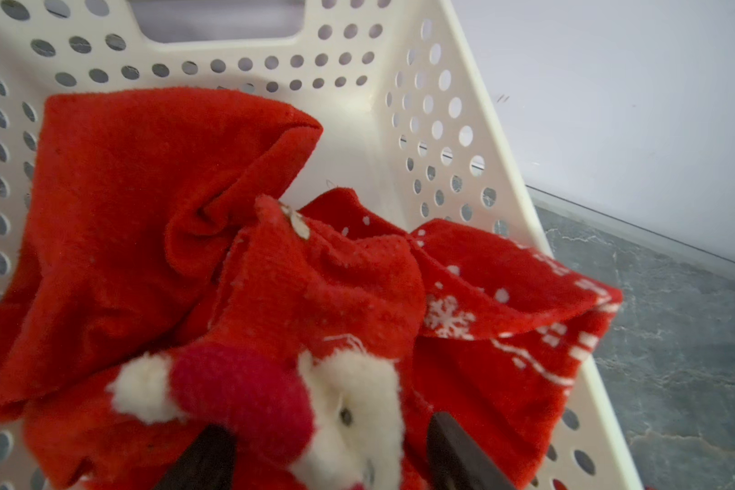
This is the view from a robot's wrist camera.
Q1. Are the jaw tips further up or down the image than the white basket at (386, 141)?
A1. down

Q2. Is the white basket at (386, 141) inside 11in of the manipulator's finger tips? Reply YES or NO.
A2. YES

